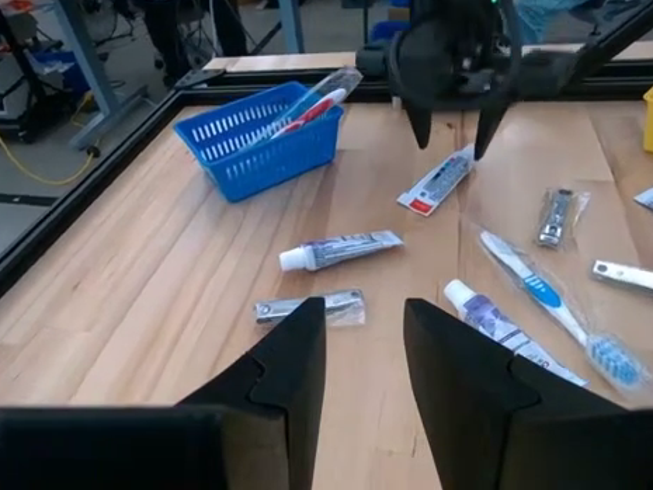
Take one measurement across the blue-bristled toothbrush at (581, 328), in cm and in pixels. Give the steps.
Actual size ≈ 15.7 cm
Edges: (484, 231), (639, 386)
Size in the image = √((639 − 484)² + (386 − 231)²) = 219 px
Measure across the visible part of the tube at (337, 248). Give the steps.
Actual size ≈ 9.6 cm
Edges: (282, 264), (392, 233)
Size in the image = √((392 − 282)² + (264 − 233)²) = 114 px
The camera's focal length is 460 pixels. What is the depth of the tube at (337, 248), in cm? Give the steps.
Depth = focal length × actual size ÷ size in the image = 460 × 9.6 ÷ 114 = 38.7 cm
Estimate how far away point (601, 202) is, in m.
0.396
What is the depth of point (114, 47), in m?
3.612
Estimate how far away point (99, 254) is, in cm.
42.7
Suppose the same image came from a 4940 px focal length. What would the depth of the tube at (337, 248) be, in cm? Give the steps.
Depth = focal length × actual size ÷ size in the image = 4940 × 9.6 ÷ 114 = 416.0 cm
